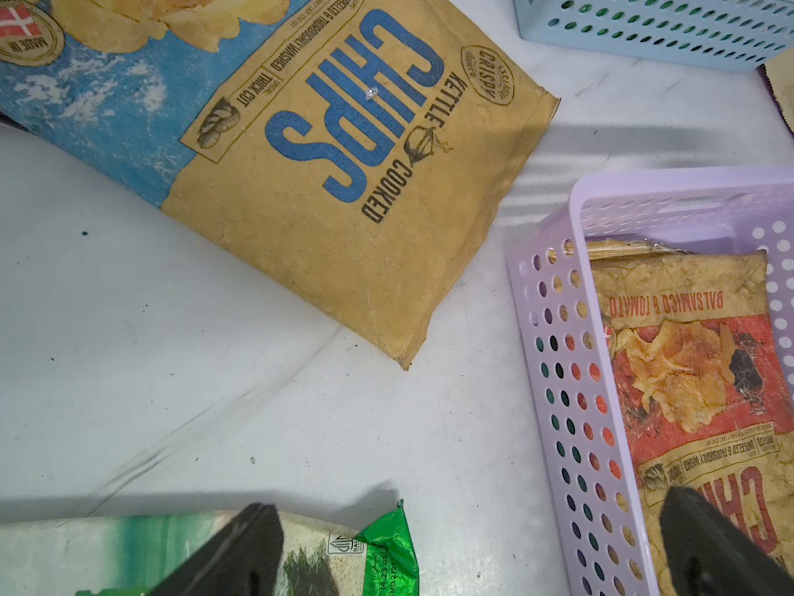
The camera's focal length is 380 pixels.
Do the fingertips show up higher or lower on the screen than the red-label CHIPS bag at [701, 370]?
The fingertips are lower in the photo.
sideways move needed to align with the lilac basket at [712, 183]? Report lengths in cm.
Approximately 14.7 cm right.
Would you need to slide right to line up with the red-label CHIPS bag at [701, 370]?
yes
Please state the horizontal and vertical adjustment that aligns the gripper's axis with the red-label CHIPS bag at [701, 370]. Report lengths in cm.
Move the gripper 17.8 cm right and 7.7 cm down.
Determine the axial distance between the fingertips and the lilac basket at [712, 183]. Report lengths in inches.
Still 6.2 in.
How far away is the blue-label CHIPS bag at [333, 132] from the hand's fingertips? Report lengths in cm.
18.0 cm, roughly.
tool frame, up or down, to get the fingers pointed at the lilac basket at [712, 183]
To aim directly at the lilac basket at [712, 183], the end effector must shift, in its own frame, up.
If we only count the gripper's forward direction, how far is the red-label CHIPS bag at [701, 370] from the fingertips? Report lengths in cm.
Around 15.8 cm to go.
